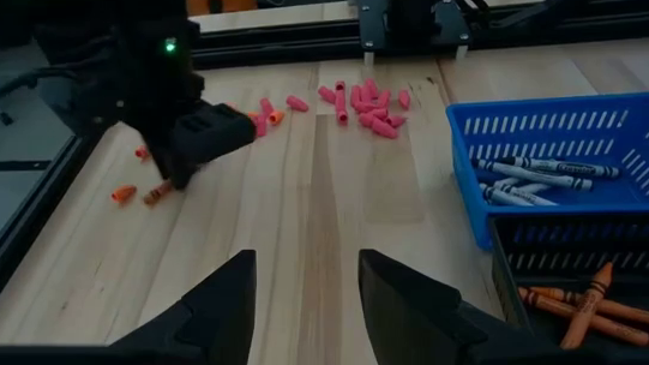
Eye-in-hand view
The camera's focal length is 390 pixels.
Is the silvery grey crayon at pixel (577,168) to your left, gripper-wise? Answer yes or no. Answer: no
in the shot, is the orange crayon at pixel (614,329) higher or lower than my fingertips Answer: lower
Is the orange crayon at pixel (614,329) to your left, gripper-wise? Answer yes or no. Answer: no
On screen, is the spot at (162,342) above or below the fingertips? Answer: below
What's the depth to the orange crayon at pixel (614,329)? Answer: roughly 221 mm
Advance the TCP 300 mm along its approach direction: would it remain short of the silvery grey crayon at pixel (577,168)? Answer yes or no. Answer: no
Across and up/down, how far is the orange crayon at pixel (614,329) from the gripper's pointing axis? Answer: right: 182 mm / down: 89 mm
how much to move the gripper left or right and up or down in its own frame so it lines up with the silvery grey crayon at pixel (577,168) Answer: right: 223 mm / down: 23 mm
